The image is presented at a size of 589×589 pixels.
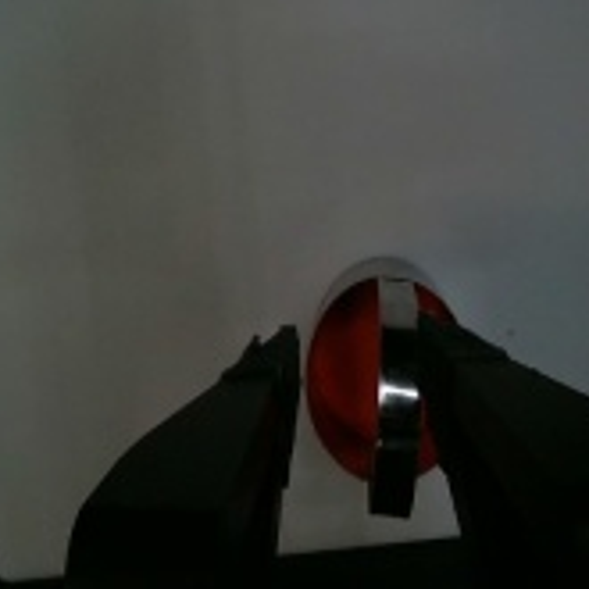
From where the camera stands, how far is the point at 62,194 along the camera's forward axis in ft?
0.736

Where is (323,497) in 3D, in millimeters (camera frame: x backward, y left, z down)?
(-234, -12, 64)

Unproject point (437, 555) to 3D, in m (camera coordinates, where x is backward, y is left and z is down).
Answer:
(-0.234, -0.061, 0.083)

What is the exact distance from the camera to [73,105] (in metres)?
0.219

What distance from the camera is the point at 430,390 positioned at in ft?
0.436

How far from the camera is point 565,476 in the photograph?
0.074 meters

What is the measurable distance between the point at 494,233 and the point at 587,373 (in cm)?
5.8

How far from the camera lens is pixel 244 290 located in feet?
0.736

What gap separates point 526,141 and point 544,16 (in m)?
0.035

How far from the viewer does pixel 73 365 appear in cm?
23.4

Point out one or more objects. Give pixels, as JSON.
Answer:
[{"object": "red dough disc", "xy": [348, 412]}]

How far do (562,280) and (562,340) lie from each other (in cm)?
1.9

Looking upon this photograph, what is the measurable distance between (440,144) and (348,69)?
0.136ft

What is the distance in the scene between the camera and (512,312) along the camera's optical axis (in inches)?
8.57

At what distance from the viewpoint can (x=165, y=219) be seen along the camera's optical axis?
8.77 inches
